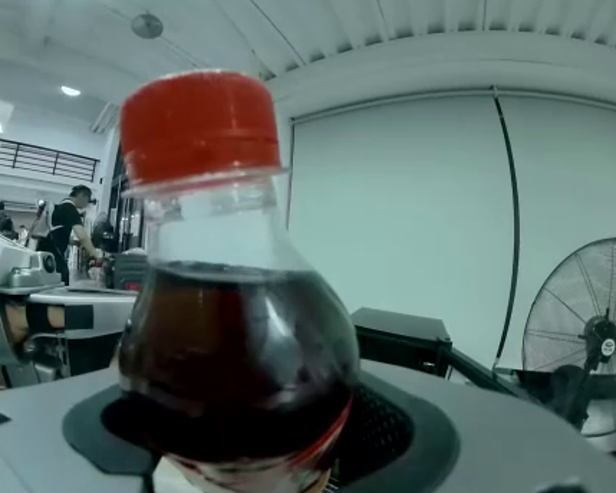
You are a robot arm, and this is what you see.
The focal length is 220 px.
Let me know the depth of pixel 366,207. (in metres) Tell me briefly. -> I'd say 1.68 m.
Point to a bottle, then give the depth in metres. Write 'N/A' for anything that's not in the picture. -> 229,349, 0.05 m
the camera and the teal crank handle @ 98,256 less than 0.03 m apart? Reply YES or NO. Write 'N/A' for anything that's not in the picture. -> N/A
